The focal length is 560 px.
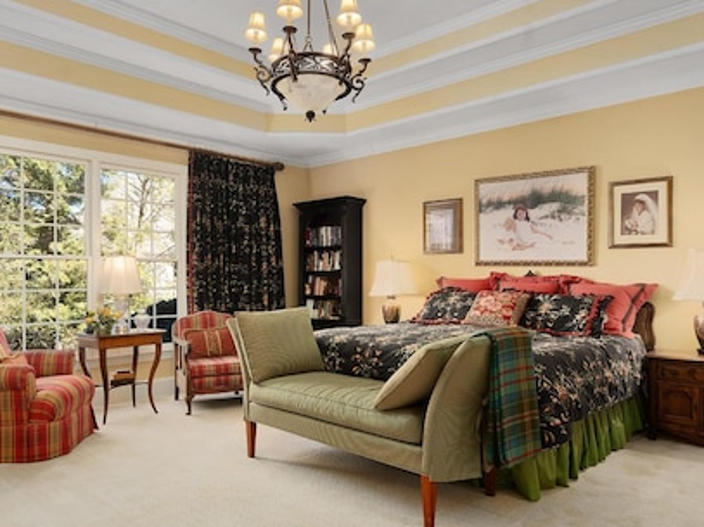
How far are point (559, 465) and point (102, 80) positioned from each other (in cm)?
443

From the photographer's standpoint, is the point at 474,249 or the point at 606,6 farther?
the point at 474,249

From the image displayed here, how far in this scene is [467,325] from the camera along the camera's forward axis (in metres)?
4.51

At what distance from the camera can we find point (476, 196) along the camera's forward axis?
5599 millimetres

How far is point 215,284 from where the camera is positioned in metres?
6.04

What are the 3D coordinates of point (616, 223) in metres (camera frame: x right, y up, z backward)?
(2.18, 0.32, -4.76)

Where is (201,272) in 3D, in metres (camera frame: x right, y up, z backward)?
(-1.60, -0.10, -5.92)

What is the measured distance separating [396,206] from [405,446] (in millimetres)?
3909

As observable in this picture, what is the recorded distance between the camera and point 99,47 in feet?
14.3

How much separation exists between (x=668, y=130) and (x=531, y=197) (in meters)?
1.16

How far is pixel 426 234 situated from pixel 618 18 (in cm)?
259

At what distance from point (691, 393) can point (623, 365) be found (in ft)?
1.82

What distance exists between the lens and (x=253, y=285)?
6408mm

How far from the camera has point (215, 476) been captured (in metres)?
3.26

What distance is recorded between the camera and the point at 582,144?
4.98 metres

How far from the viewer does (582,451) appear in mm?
3396

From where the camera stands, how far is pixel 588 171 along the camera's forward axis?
4904 millimetres

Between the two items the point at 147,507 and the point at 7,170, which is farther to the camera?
the point at 7,170

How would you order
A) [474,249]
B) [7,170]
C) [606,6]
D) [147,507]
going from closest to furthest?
1. [147,507]
2. [606,6]
3. [7,170]
4. [474,249]

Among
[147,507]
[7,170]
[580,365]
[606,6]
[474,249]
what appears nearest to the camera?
[147,507]

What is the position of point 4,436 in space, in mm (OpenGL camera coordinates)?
(-2201, -1095, -3433)

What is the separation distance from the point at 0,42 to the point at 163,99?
4.33 feet

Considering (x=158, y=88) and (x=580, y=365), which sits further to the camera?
(x=158, y=88)
